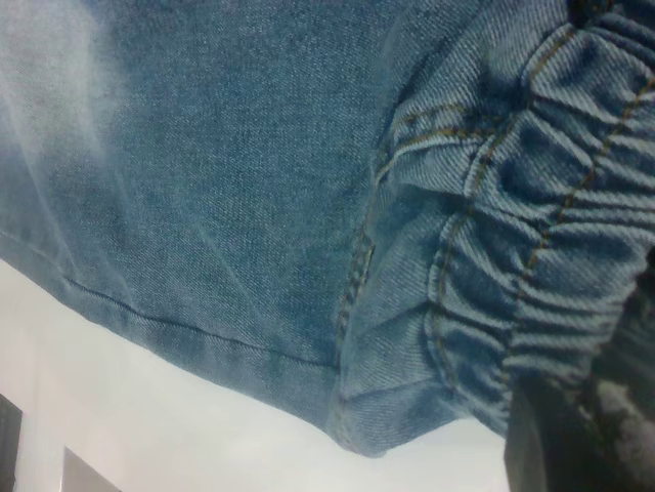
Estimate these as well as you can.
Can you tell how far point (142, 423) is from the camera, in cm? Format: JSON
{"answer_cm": 34.0}
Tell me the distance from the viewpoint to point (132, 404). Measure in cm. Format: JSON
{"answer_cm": 34.2}
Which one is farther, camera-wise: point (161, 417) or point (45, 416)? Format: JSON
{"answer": "point (45, 416)"}
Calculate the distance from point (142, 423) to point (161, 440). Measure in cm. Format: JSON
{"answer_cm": 1.5}
